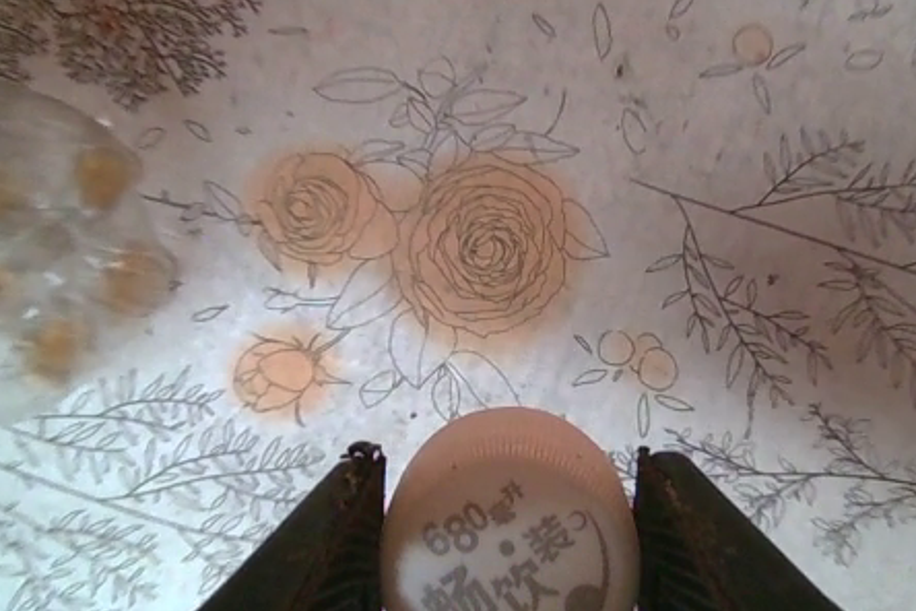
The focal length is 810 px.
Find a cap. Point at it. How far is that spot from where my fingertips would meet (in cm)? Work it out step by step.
Where the fingertips would meet: pixel (510, 495), depth ≈ 9.6 cm
Cap: pixel (506, 537), depth ≈ 8.6 cm
Forward = object depth - fingertip depth = 8.6 - 9.6 = -1.0 cm
Right of the fingertips ≈ -0.1 cm
Down from the fingertips ≈ 0.1 cm
Distance = √(forward² + right² + down²) = √((-1.0)² + (-0.1)² + 0.1²) = 1.0 cm
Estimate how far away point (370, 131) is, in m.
0.189
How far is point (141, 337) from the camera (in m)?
0.189
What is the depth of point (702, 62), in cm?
18.5
